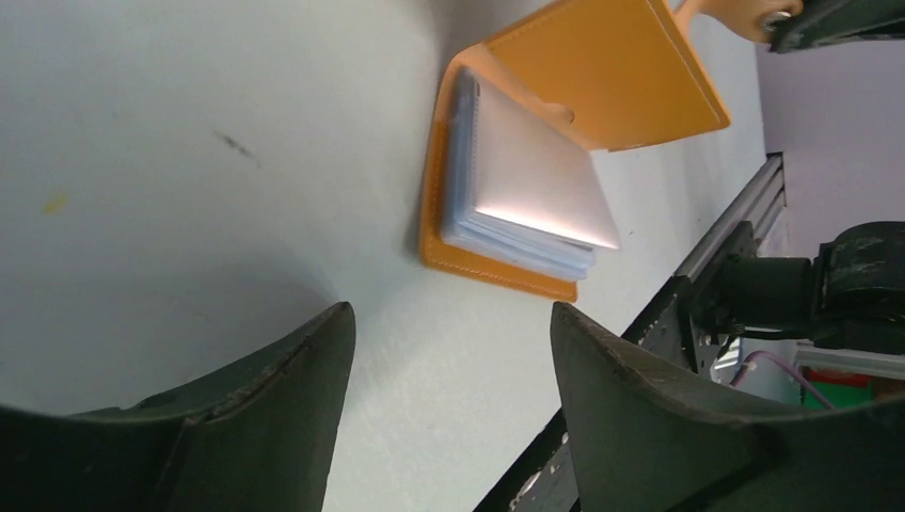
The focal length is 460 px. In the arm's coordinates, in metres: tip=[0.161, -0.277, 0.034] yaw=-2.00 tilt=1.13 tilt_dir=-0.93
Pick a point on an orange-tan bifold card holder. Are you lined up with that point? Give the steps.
Orange-tan bifold card holder: pixel (594, 64)
Spot straight below the gripper: (398, 308)
Error right in the image ~ 0.058 m
Error up in the image ~ 0.094 m
Image right, in the arm's axes = (cos(yaw), sin(yaw)) = (cos(-2.00), sin(-2.00)) = (-0.416, -0.909)
Image up, in the arm's axes = (-sin(yaw), cos(yaw)) = (0.909, -0.416)
Move = error right * image right + error up * image up = 0.058 * (-0.416, -0.909) + 0.094 * (0.909, -0.416) = (0.061, -0.092) m
New position = tip + move = (0.161, -0.277) + (0.061, -0.092) = (0.222, -0.369) m
Distance to move = sqrt(0.061**2 + (-0.092)**2) = 0.110 m
Lined up (within 0.02 m)? 0.110 >= 0.02, so no
